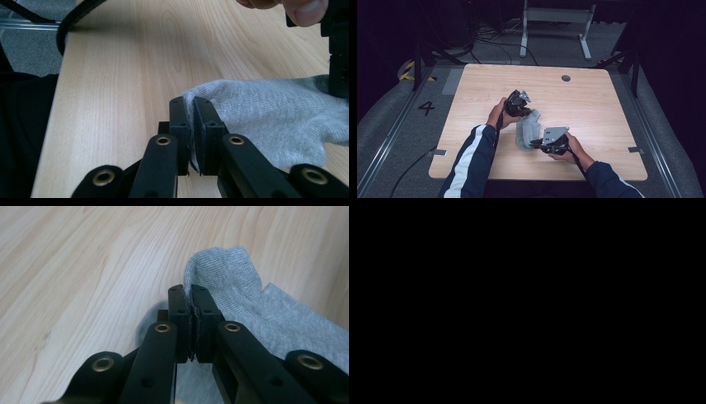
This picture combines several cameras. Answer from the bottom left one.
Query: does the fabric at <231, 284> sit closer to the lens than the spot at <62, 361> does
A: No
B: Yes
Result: B
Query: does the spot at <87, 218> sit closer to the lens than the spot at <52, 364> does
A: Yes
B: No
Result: B
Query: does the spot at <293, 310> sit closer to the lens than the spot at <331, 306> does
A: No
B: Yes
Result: B
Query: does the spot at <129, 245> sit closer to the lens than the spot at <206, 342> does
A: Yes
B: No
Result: B
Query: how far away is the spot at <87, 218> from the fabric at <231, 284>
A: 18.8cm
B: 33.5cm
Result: A
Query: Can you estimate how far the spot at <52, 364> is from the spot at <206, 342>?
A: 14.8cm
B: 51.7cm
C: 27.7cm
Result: A
